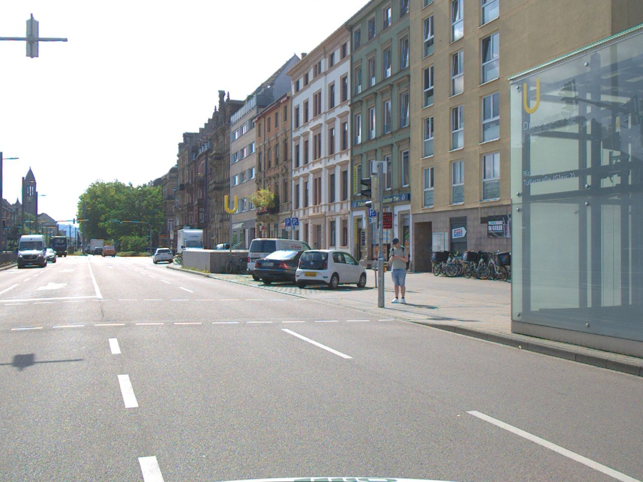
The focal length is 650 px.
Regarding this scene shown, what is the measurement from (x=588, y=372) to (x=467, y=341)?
273 cm

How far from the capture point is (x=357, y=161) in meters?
46.6

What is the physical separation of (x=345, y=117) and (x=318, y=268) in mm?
25049

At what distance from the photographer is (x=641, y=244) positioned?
8.92m

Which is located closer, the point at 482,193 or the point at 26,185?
the point at 482,193

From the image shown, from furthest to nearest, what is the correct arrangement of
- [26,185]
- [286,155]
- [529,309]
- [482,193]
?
1. [26,185]
2. [286,155]
3. [482,193]
4. [529,309]

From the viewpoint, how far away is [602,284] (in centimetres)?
949

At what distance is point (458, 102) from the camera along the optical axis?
33.9 m

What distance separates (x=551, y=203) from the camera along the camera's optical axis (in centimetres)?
1055

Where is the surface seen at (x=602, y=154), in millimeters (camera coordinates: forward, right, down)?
(9540, 4107, -1198)

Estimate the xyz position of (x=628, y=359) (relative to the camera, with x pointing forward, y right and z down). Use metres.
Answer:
(8.57, 4.02, 1.48)

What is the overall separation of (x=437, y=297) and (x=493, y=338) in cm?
1013

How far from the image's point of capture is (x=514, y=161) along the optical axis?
37.3ft

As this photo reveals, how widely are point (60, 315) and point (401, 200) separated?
28.8 m

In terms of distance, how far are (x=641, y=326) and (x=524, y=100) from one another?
163 inches

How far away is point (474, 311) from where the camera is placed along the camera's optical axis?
15.8 m

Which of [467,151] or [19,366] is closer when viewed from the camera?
[19,366]

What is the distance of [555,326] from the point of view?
34.2 ft

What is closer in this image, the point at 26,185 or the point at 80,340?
the point at 80,340

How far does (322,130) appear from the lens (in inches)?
2088

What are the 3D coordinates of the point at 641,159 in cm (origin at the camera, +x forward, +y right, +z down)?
(890, 435, -106)

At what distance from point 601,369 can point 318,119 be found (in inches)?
1848

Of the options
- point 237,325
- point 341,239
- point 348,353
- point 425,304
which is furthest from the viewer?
point 341,239
